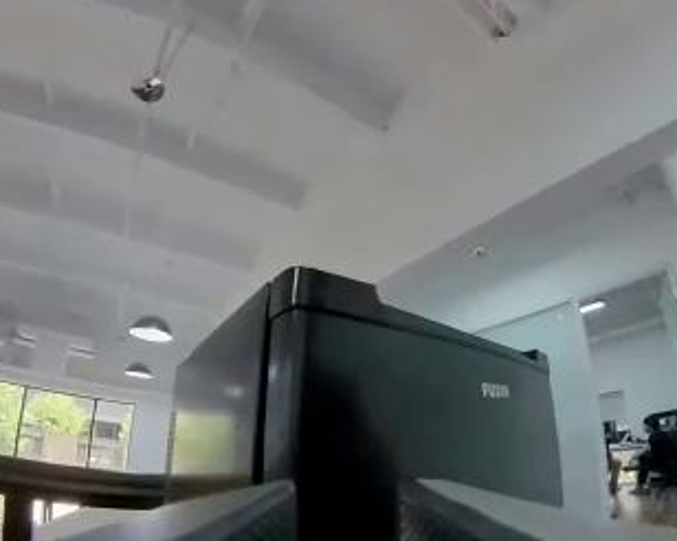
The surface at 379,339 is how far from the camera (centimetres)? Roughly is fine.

22

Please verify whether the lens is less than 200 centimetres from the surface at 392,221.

No.

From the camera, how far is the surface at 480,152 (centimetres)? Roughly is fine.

185

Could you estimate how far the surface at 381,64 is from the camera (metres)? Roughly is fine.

2.45

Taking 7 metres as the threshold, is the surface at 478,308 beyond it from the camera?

No.

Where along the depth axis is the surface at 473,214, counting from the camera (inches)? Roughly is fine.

69

